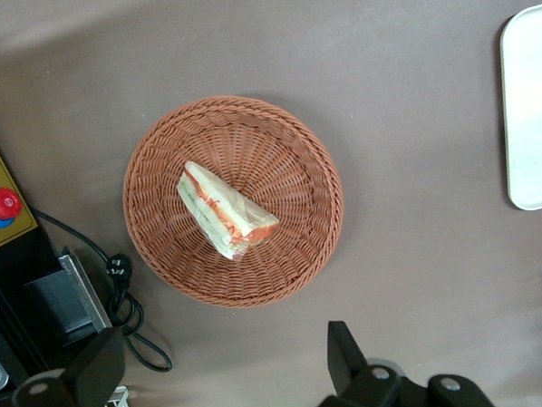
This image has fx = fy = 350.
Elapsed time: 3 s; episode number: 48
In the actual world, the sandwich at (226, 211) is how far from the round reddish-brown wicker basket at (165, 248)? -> around 4.8 inches
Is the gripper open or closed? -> It can't be told from this photo, because the gripper's jaws aren't clearly visible.
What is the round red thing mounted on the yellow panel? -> A red push button
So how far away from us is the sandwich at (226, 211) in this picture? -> around 17.1 inches
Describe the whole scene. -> A wrapped food item lies in a round woven basket on a plain grey surface. Black equipment with a yellow panel and a coiled cable is on the left, and dark mechanical parts are along the bottom edge. Part of a white, rounded-corner object shows at the upper right.
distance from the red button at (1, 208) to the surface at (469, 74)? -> around 24.5 inches
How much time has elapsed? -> 3 s
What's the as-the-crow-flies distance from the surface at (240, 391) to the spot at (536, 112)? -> around 23.9 inches
